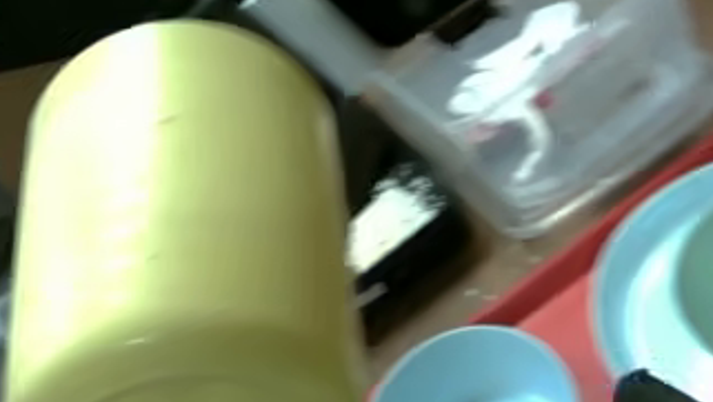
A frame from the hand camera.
Please report the distance between the lens and pixel (634, 203). Measure in cm.
46.5

Looking at this photo, is pixel (605, 365) or pixel (232, 378) farther from where the picture was taken?
pixel (605, 365)

What's the front-to-back distance from pixel (223, 247) to pixel (538, 189), relative to the camera (cm)?
39.1

Can you tell how far pixel (338, 32) is from the camera (cm)?
22.5

